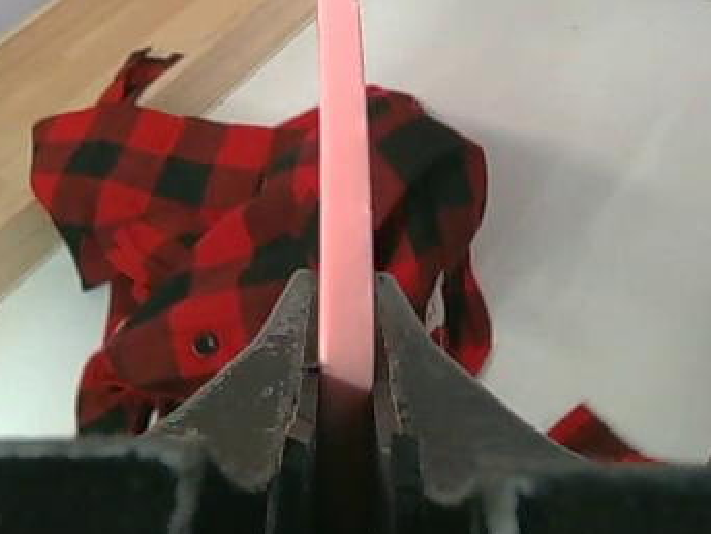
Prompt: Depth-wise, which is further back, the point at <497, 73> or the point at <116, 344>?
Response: the point at <497, 73>

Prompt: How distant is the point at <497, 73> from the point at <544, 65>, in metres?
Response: 0.040 metres

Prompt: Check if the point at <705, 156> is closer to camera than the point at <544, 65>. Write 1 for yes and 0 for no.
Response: 1

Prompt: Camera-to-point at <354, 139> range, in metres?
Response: 0.118 metres

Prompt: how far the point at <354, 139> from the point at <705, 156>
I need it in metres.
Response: 0.518 metres

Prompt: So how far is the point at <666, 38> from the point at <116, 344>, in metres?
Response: 0.501 metres

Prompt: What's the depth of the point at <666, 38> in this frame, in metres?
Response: 0.652 metres

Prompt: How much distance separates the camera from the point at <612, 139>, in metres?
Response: 0.597 metres

